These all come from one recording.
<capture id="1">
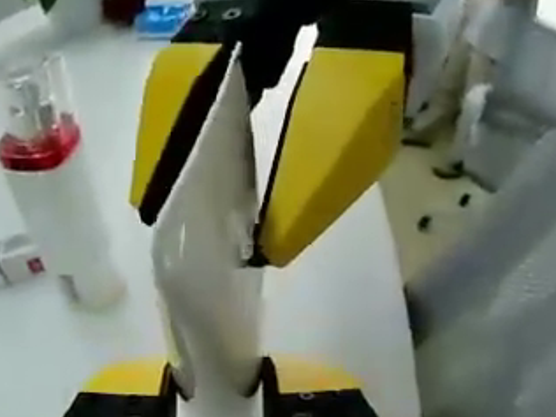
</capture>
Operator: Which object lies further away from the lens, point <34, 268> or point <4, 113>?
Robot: point <34, 268>
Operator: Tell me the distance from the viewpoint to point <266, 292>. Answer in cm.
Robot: 25.7 cm
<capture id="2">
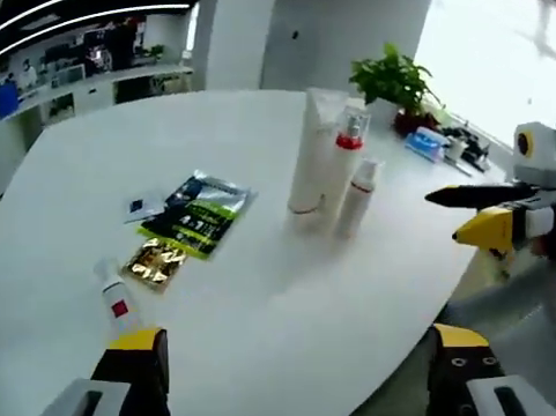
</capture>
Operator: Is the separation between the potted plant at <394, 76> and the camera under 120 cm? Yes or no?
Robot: yes
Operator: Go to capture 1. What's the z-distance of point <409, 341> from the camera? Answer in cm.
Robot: 23.2 cm
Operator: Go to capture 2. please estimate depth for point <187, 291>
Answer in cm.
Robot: 23.1 cm
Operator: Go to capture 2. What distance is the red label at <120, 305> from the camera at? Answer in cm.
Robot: 17.3 cm
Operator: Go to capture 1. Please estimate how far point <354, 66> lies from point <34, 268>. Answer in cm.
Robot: 24.8 cm
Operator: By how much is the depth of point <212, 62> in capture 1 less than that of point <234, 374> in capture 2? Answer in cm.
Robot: 8.1 cm
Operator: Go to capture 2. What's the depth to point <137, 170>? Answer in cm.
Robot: 40.2 cm
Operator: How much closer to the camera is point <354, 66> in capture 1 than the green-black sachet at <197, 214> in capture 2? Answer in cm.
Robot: 24.4 cm
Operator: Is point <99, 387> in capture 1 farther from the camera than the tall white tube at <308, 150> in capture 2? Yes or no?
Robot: no
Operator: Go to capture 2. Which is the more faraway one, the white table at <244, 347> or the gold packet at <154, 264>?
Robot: the gold packet
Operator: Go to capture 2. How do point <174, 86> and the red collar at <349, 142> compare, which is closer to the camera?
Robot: the red collar at <349, 142>
